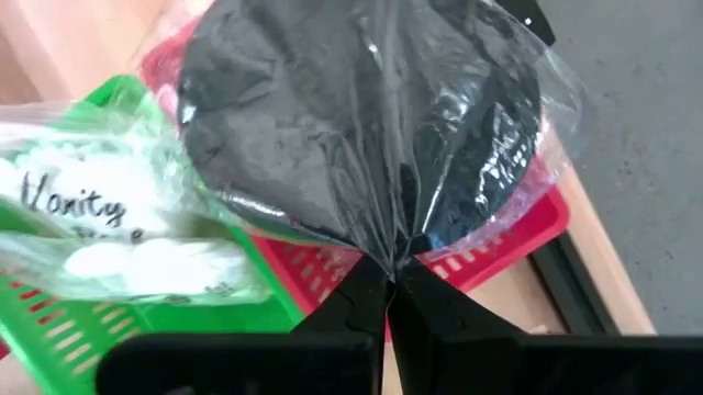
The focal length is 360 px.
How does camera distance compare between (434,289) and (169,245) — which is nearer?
(434,289)

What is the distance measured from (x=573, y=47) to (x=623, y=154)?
13.34 inches

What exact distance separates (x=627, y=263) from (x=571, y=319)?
1102 mm

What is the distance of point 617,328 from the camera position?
18.6cm

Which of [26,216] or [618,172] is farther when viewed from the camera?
[618,172]

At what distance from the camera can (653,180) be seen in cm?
102.4

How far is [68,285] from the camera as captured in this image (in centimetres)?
14.7

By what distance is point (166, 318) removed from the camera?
208mm

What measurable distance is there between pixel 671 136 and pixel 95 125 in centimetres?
135.6

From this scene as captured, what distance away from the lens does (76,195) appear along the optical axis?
137mm

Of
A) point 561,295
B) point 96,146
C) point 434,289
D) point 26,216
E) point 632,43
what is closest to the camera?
point 434,289

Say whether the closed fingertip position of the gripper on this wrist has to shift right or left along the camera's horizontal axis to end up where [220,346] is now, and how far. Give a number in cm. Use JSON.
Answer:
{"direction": "left", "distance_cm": 2.3}

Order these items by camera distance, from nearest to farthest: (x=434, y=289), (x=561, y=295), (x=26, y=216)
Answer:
(x=434, y=289) < (x=26, y=216) < (x=561, y=295)

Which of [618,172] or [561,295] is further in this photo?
[618,172]

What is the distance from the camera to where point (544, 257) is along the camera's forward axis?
0.189 metres

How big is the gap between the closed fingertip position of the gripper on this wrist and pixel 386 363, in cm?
12.7

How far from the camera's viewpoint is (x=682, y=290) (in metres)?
1.040

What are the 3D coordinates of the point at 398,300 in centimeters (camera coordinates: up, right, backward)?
(-2.4, 1.1, -8.5)

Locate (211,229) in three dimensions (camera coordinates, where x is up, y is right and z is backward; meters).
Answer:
(-0.012, -0.059, -0.148)

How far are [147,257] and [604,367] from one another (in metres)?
0.148

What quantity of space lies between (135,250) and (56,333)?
7.3 centimetres

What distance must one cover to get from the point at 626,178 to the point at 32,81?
1280 mm

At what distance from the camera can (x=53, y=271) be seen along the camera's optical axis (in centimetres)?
14.5

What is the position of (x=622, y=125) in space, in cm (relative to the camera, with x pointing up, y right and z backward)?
(21.5, 77.9, -101.7)

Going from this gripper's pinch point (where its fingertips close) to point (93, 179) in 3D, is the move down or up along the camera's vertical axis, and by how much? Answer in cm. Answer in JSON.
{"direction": "up", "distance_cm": 2.6}

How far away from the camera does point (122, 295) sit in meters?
0.149

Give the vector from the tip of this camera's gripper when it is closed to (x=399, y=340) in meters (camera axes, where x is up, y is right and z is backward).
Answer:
(-0.016, 0.001, 0.023)
